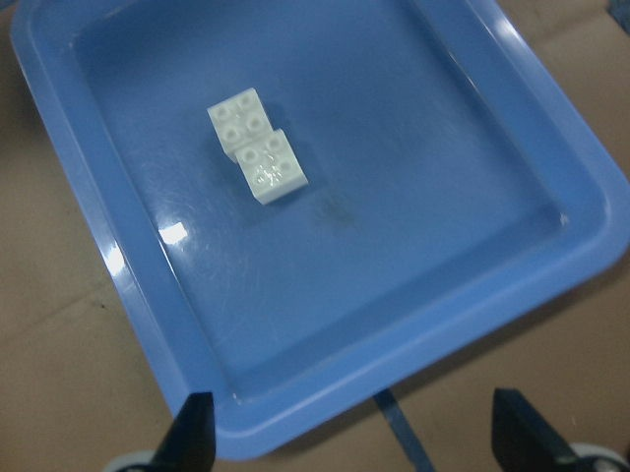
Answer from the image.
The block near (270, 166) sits 27 centimeters from the camera.
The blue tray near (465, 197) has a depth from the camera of 27 centimeters.
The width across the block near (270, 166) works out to 3 centimeters.
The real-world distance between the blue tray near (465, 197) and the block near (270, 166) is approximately 12 centimeters.
